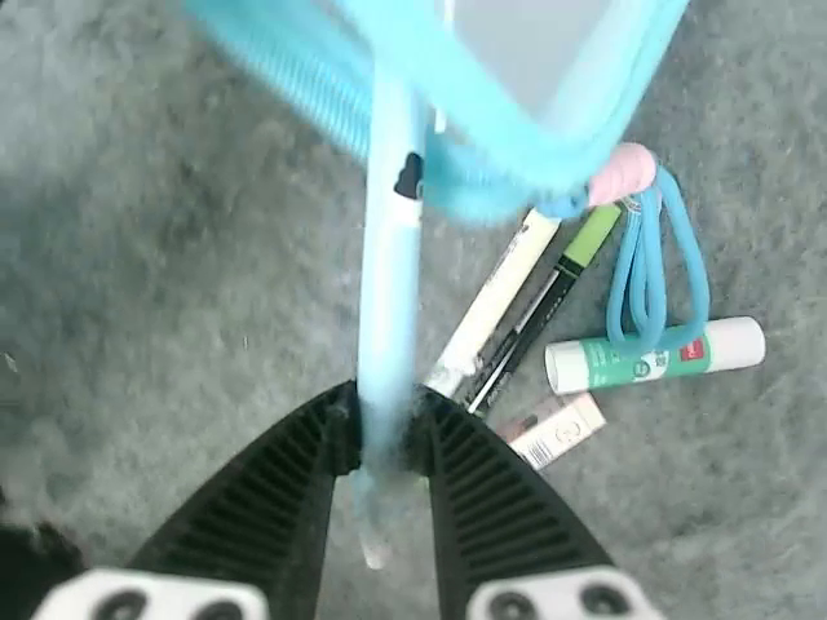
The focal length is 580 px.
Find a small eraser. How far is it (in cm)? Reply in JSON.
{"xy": [556, 430], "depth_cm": 23.4}
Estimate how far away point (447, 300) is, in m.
0.231
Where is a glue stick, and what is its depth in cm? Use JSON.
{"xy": [654, 354], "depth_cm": 22.8}
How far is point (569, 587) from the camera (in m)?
0.076
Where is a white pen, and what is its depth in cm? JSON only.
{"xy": [498, 304], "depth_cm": 22.4}
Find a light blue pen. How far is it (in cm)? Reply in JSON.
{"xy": [389, 260], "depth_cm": 11.7}
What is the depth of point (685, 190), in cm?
22.6
